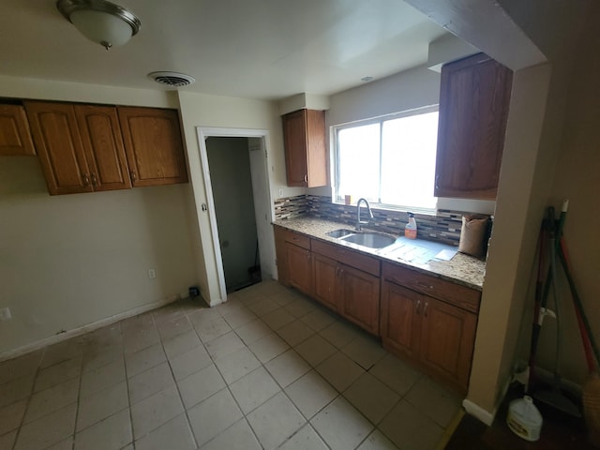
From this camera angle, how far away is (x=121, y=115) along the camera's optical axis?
229 cm

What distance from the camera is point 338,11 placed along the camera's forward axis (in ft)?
4.14

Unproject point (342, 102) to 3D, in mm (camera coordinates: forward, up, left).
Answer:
(2781, 1371, -478)

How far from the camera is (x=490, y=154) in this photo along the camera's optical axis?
1567 mm

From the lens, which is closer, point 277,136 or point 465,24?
point 465,24

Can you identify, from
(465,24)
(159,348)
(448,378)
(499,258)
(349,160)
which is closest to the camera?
(465,24)

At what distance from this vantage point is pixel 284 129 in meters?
3.18

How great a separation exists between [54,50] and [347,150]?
99.6 inches

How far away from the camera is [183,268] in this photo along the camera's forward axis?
10.3ft

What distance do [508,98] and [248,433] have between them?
8.34 ft

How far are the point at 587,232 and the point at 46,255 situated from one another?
165 inches

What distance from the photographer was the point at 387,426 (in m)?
1.54

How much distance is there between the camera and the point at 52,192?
2.08 m

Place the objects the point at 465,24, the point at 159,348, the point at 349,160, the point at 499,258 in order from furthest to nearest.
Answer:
the point at 349,160 → the point at 159,348 → the point at 499,258 → the point at 465,24

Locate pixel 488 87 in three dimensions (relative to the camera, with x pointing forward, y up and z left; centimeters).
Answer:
(151, 83, -115)

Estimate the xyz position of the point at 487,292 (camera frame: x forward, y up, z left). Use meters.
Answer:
(1.39, -0.38, -1.05)

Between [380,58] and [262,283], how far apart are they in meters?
2.86

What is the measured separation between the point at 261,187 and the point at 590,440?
133 inches

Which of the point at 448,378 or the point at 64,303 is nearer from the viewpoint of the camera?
the point at 448,378

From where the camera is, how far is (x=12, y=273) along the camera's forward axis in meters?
2.23

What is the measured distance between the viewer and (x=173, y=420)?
1.64 meters

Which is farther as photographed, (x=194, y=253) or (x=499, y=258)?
(x=194, y=253)

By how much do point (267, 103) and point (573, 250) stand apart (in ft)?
9.99
